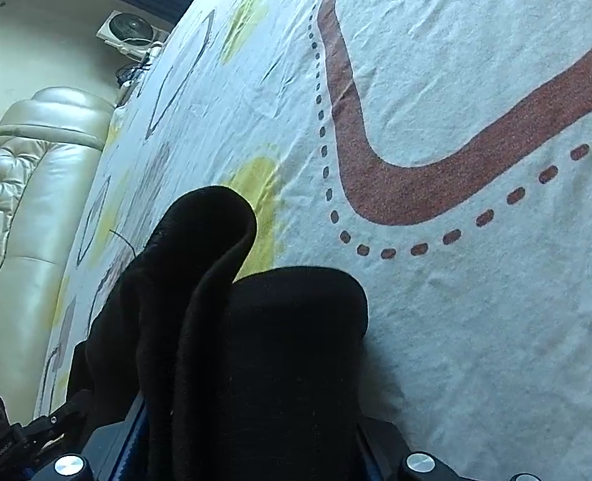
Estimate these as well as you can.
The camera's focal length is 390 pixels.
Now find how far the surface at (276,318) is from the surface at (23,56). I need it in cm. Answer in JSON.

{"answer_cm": 271.1}

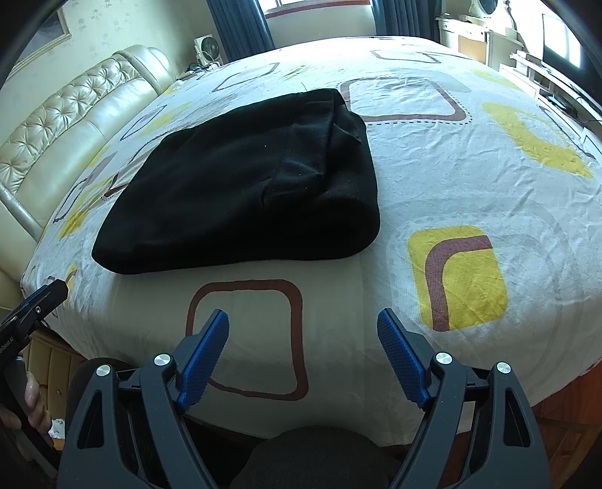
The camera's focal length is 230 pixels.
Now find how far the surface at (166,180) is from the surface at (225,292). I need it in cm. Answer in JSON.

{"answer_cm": 15.2}

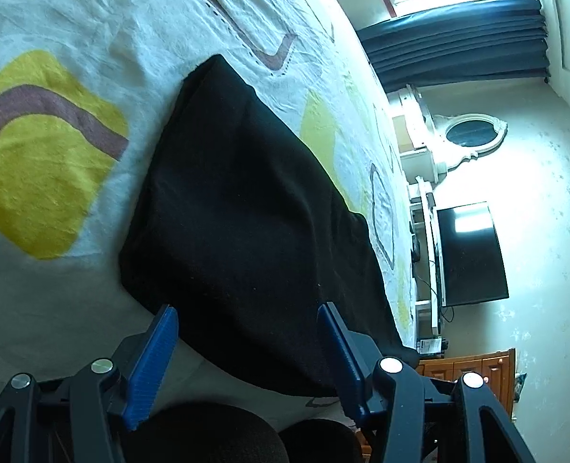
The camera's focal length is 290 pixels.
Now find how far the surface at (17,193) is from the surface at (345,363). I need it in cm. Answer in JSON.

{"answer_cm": 13.3}

